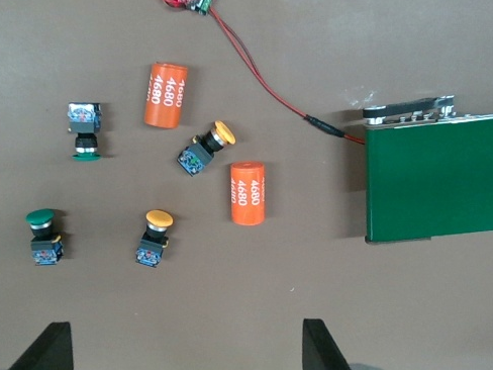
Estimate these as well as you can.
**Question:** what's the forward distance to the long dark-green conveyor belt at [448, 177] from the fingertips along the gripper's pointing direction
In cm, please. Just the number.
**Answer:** 32.4

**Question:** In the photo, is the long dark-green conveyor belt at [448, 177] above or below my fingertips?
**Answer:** above

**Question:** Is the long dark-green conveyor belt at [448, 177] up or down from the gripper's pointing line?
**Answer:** up

